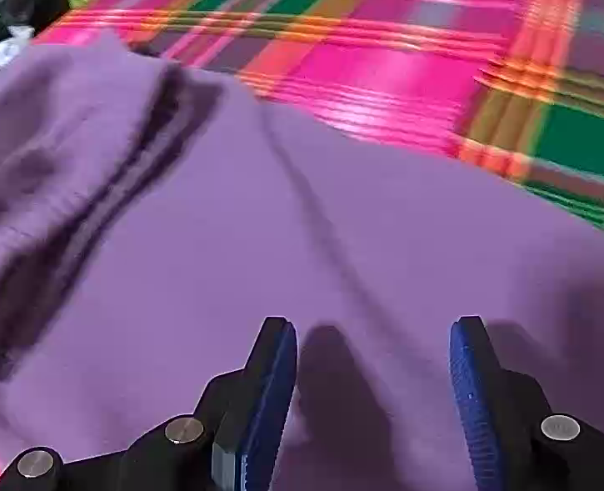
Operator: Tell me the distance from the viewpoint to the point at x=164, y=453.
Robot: Close to 7.6 centimeters.
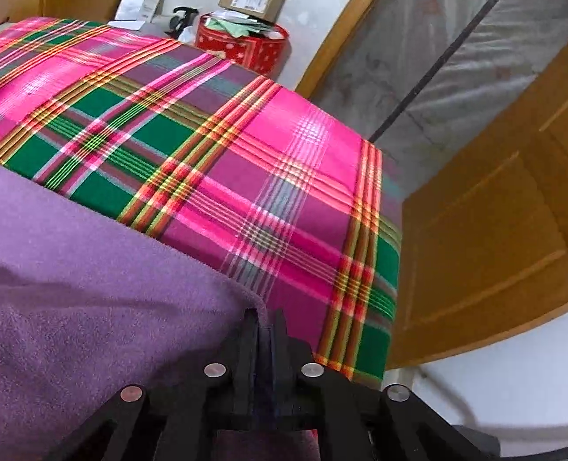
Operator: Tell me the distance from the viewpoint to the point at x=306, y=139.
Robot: Close to 25.1 centimeters.
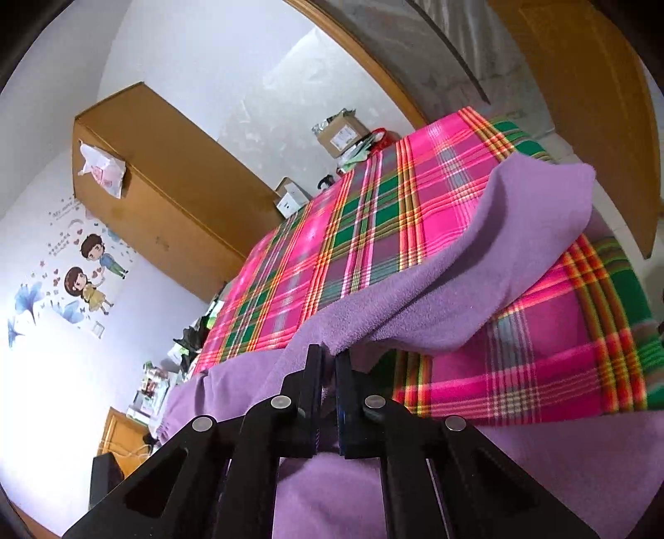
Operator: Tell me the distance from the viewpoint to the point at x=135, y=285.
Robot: Close to 149.2 centimeters.
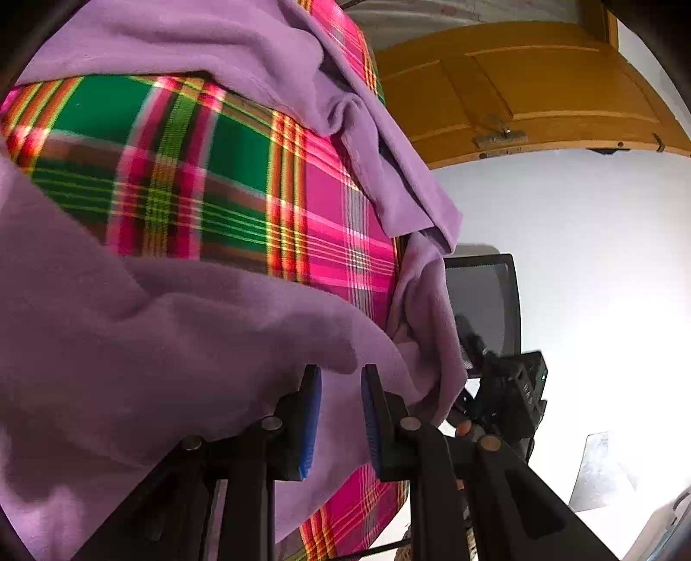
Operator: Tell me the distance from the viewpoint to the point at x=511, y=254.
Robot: Close to 82.7 centimeters.
